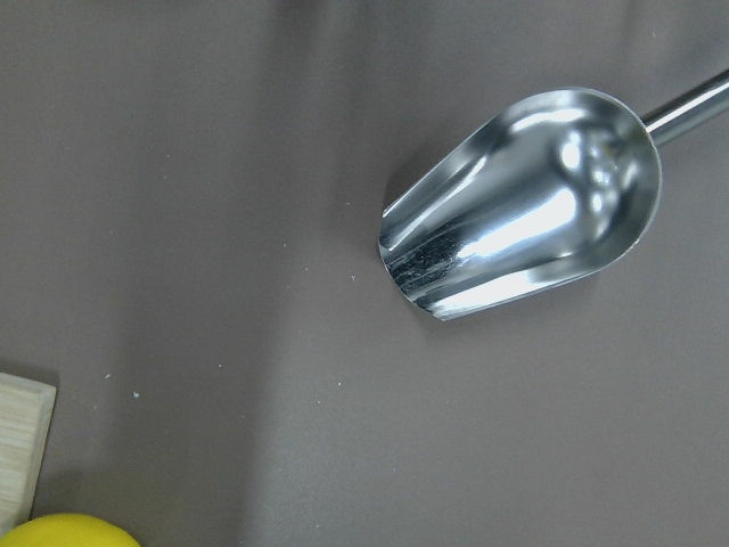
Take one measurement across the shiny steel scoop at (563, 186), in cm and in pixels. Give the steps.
Physical size ~ 9.7 cm
Endpoints: (531, 97), (593, 271)
Size in pixels = sqrt((593 - 531)**2 + (271 - 97)**2) = 185 px
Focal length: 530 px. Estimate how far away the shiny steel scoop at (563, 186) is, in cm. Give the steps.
Distance = focal length * physical size / size in pixels = 530 * 9.7 / 185 = 27.8 cm
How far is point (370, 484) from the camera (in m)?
0.314
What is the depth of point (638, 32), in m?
0.303
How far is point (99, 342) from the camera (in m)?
0.304
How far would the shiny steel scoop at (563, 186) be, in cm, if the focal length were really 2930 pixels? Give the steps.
Distance = focal length * physical size / size in pixels = 2930 * 9.7 / 185 = 153.6 cm
